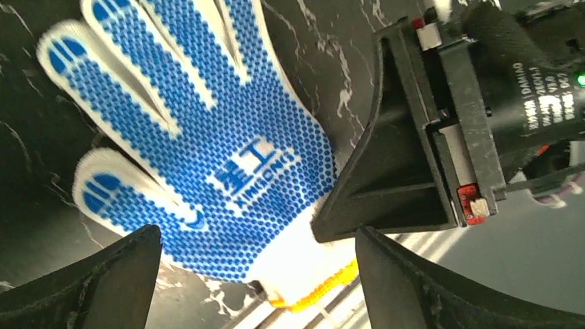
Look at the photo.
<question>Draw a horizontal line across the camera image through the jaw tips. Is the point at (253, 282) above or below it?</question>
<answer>below</answer>
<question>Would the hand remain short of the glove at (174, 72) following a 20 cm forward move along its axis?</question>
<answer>no</answer>
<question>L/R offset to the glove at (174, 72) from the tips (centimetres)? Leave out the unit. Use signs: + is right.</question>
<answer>-4.7</answer>
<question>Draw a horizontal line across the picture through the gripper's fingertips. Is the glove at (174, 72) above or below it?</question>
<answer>above</answer>
